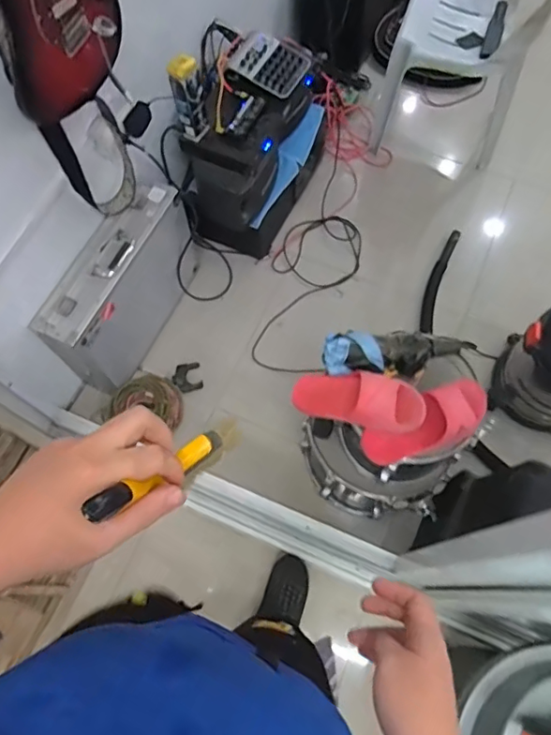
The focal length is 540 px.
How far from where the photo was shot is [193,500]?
140.9 centimetres

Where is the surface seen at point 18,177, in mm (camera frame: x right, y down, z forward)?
(-540, -399, 1137)

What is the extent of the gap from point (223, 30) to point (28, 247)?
0.876 meters

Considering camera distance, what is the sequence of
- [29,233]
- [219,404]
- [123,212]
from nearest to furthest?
1. [29,233]
2. [123,212]
3. [219,404]

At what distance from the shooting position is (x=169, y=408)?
5.414ft

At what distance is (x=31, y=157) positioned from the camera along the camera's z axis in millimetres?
1144

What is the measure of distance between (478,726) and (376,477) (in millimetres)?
510

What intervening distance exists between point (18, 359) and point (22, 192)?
1.270ft

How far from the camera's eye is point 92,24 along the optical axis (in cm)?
102.6

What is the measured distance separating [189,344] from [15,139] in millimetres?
795

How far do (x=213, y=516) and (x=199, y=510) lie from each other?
41mm

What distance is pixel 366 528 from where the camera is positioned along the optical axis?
58.08 inches

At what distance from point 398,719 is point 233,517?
101.1cm

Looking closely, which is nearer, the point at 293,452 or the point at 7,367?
the point at 7,367

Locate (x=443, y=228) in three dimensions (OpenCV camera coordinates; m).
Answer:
(0.584, -0.483, 1.879)

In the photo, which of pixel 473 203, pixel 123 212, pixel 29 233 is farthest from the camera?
pixel 473 203

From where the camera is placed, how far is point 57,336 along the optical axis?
4.339 feet

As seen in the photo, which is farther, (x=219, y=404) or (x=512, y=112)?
(x=512, y=112)

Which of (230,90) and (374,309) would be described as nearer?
(230,90)

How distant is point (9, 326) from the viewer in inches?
49.23

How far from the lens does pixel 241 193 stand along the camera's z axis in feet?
5.013

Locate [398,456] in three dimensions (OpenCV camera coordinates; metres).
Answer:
(0.231, 0.166, 1.013)

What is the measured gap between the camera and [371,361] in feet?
3.401
